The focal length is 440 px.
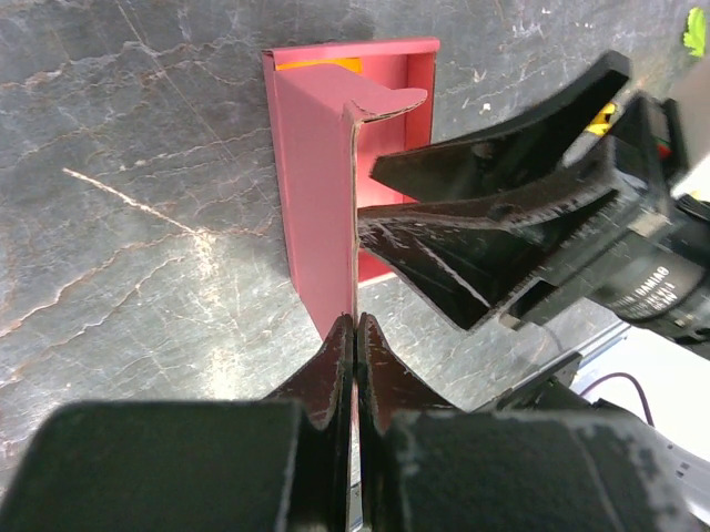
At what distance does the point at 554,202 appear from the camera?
5.61 inches

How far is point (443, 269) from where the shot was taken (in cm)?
19.6

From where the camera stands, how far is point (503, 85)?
305 millimetres

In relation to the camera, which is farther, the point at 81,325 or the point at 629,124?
the point at 81,325

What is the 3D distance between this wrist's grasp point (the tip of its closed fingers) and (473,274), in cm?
6.6

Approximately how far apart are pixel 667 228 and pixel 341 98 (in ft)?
0.356

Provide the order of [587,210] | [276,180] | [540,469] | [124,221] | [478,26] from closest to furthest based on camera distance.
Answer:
1. [540,469]
2. [587,210]
3. [124,221]
4. [276,180]
5. [478,26]

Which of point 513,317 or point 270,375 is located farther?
point 270,375

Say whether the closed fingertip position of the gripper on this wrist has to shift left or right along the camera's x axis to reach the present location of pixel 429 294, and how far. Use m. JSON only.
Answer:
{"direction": "right", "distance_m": 0.034}

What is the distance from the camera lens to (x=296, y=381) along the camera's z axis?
0.287ft

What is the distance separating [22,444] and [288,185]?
0.180m

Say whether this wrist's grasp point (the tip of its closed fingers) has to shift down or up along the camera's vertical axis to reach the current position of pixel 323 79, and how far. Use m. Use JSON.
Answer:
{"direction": "up", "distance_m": 0.088}

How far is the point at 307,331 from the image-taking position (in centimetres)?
29.3

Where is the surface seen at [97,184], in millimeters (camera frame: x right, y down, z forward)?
(-111, -34, 180)

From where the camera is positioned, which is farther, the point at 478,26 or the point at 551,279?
the point at 478,26

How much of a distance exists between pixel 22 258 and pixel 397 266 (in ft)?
0.517

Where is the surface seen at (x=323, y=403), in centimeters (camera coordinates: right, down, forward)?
(-0.7, 2.3, 7.4)

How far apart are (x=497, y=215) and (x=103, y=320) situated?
0.607 feet

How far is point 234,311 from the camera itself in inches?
9.85

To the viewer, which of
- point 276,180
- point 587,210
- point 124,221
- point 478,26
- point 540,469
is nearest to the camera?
point 540,469

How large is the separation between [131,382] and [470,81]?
10.72 inches

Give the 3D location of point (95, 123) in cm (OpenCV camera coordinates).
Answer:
(-10.5, -5.7, 17.1)

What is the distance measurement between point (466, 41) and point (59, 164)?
23.1cm

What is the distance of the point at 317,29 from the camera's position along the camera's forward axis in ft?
0.682

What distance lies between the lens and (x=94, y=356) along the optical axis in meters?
0.211

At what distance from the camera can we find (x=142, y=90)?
0.175 m

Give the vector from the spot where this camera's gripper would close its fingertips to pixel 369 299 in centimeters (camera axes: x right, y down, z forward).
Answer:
(0.8, 0.4, 16.9)
